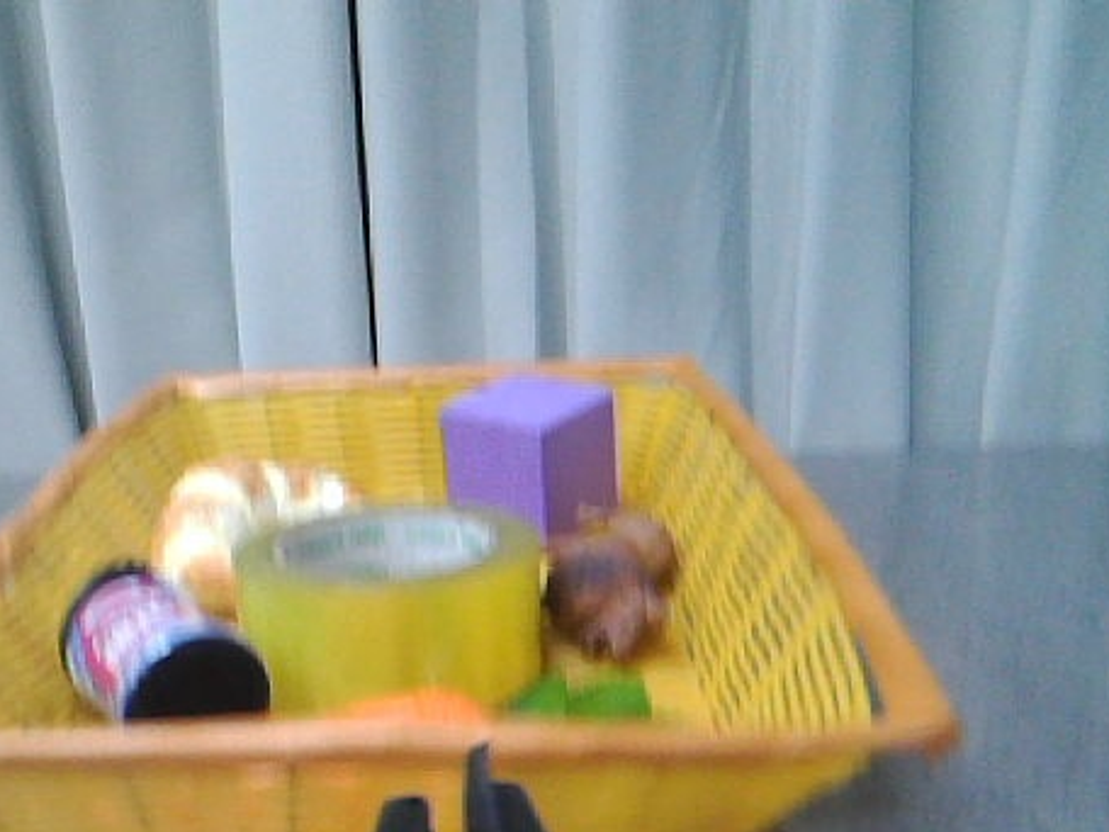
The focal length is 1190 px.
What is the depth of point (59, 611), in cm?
44.8
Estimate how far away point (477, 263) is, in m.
0.76
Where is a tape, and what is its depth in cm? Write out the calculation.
Pixel: (370, 602)
Edges: (238, 613), (537, 601)
Apparent size = sqrt((537 - 238)**2 + (613 - 601)**2) = 299 px
Physical size ~ 10.3 cm
Distance = focal length * physical size / apparent size = 1190 * 10.3 / 299 = 41.0 cm
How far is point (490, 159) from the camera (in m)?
0.74
